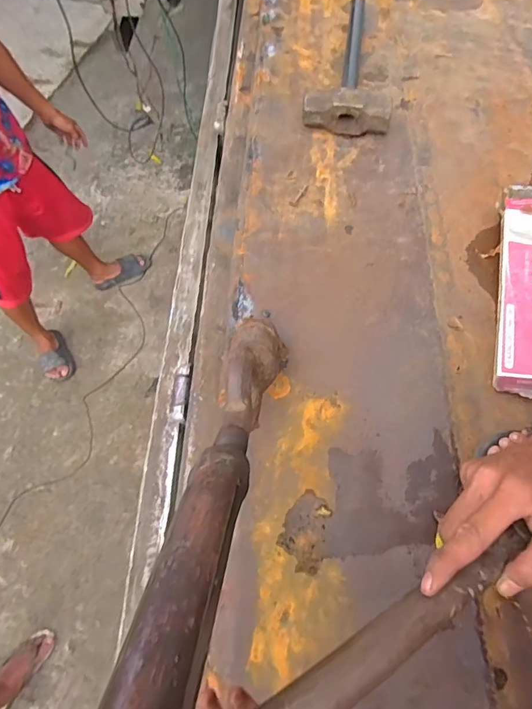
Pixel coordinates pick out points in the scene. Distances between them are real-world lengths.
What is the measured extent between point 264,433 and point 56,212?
1381 mm

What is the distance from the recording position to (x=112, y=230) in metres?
2.283

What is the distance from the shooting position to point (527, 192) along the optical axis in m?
0.695

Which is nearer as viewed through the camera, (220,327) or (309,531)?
(309,531)

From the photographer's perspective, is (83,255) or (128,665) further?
(83,255)

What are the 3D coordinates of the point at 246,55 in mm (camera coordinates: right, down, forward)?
(-29, -618, 927)

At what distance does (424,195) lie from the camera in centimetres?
72.4

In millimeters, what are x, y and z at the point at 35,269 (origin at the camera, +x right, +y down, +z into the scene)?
(-1016, -396, 2238)

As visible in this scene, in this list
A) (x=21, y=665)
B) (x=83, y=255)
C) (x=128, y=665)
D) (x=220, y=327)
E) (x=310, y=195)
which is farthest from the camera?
(x=83, y=255)

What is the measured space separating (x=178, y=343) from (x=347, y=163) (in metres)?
0.427

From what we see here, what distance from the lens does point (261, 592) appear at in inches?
19.83

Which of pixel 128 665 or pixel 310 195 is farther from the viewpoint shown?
pixel 310 195

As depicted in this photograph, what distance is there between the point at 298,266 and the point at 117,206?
191.3cm

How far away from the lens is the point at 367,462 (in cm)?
55.2

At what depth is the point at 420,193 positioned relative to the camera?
2.387 feet

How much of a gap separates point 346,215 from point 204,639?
0.616 meters

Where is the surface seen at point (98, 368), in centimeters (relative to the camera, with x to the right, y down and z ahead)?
(-64.0, 4.9, 194.0)

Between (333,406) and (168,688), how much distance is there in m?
0.417

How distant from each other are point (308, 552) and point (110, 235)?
208.1cm

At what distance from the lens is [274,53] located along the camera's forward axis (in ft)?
2.968

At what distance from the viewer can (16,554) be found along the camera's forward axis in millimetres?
1638

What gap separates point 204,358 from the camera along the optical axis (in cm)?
64.8

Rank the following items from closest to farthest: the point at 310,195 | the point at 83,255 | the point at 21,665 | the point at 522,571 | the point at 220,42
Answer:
the point at 522,571 < the point at 310,195 < the point at 220,42 < the point at 21,665 < the point at 83,255
